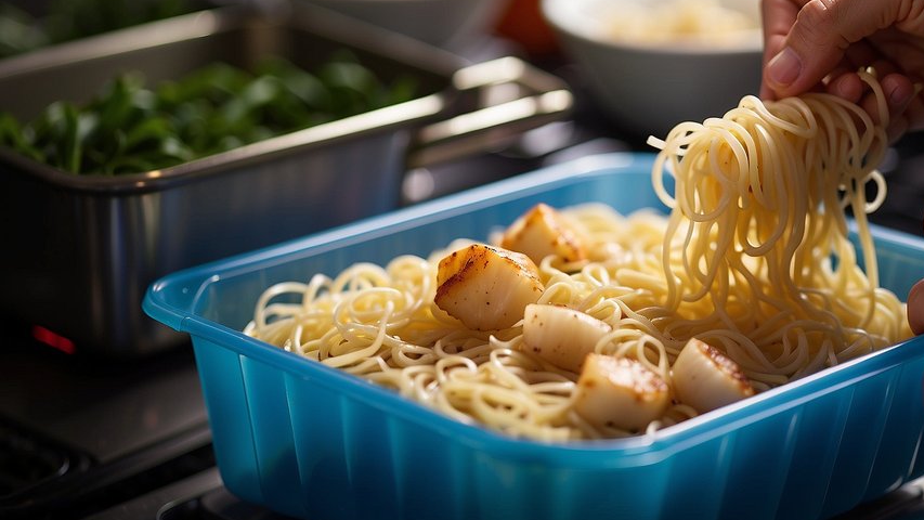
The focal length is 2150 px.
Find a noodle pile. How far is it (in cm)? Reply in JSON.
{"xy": [646, 278], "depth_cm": 73.7}
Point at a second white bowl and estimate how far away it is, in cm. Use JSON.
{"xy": [662, 34], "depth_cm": 101.6}
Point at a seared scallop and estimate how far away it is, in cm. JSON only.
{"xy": [486, 286], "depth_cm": 69.0}
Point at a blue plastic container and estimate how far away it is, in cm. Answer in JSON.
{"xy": [544, 490], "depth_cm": 60.5}
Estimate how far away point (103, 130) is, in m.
0.820
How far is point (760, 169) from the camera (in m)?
0.723
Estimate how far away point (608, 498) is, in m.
0.608
